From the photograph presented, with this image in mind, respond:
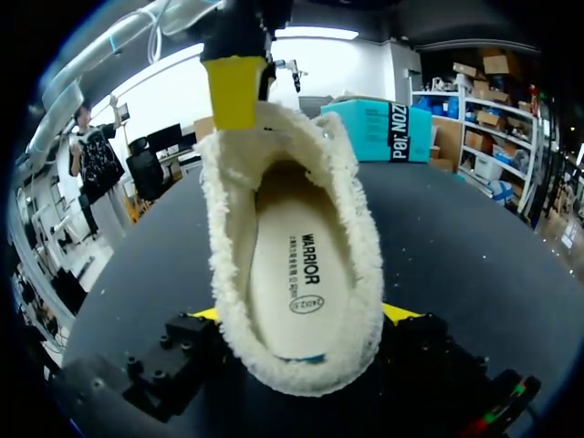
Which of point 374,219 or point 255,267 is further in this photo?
point 374,219

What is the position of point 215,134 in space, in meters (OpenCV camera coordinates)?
(-0.052, -0.057, 0.092)

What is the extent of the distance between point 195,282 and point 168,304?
3.2cm

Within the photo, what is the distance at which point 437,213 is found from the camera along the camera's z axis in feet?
0.650

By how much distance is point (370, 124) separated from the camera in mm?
347

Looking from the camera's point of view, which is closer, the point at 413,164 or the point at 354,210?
the point at 354,210

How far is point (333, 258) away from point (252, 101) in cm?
9.4

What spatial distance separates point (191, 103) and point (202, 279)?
11.741ft

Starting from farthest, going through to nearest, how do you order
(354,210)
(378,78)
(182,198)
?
(378,78) → (182,198) → (354,210)

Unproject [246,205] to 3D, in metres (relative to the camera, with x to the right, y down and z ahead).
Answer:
(-0.040, -0.019, 0.128)

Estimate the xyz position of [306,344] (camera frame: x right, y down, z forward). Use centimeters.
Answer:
(0.1, 4.5, 6.9)

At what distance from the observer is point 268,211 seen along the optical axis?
15.2cm

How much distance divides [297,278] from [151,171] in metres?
2.538

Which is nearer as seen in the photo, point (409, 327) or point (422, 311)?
point (409, 327)

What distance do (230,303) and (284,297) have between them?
0.032m

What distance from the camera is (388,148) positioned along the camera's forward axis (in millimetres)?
381

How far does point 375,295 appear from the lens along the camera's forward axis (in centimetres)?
6.4

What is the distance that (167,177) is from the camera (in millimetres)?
2039

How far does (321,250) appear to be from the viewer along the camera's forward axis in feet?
0.391

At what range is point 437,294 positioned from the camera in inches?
4.23

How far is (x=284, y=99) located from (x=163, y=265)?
10.914 ft

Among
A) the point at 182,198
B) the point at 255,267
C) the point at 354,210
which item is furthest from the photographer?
the point at 182,198

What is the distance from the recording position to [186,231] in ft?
0.685
